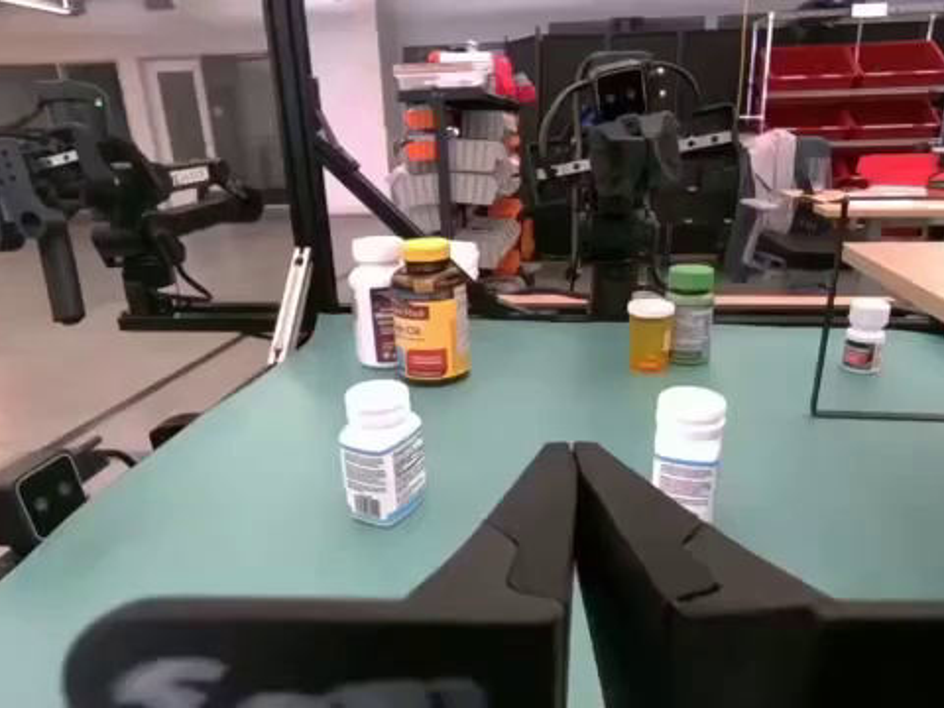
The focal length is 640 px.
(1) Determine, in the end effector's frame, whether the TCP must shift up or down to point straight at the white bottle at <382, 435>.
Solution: down
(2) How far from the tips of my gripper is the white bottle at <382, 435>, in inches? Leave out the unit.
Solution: 11.4
